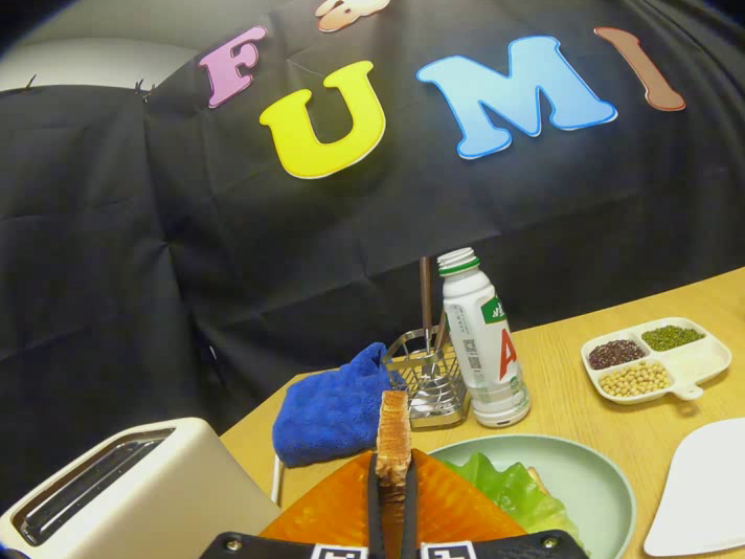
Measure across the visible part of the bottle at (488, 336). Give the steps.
Physical span ~ 5.3 cm
Endpoints: (454, 346), (509, 330)
Apparent span = sqrt((509 - 454)**2 + (346 - 330)**2) = 57 px
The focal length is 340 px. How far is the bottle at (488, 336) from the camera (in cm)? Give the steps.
Depth = focal length * physical span / apparent span = 340 * 5.3 / 57 = 31.6 cm
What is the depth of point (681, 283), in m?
0.498
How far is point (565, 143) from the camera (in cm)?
49.7
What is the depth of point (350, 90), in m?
0.595
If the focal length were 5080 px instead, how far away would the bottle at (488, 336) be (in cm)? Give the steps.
Depth = focal length * physical span / apparent span = 5080 * 5.3 / 57 = 472.4 cm
